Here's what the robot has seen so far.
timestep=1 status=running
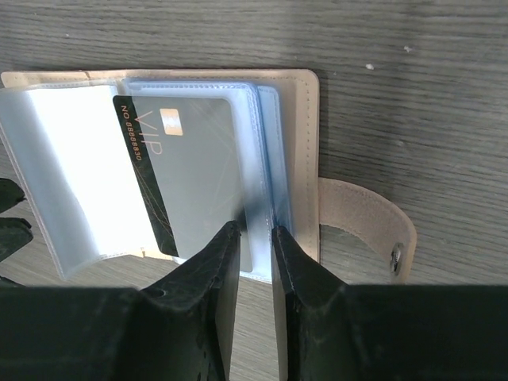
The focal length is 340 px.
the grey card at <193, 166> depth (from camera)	14 centimeters
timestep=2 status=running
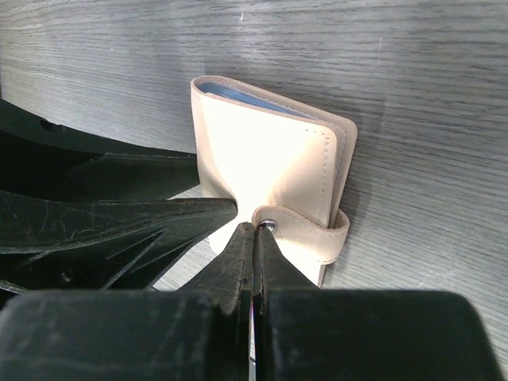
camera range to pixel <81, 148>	15 centimeters
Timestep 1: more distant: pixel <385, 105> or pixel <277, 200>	Pixel <277, 200>
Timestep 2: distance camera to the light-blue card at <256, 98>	14 centimeters
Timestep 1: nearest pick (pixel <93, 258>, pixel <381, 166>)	Pixel <381, 166>
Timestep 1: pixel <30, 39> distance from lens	16 centimeters
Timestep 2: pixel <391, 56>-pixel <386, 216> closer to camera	Pixel <391, 56>
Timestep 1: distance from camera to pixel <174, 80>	14 centimeters
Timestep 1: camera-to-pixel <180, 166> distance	15 centimeters
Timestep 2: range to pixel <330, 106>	13 centimeters
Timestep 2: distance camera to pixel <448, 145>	11 centimeters
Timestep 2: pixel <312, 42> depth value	12 centimeters
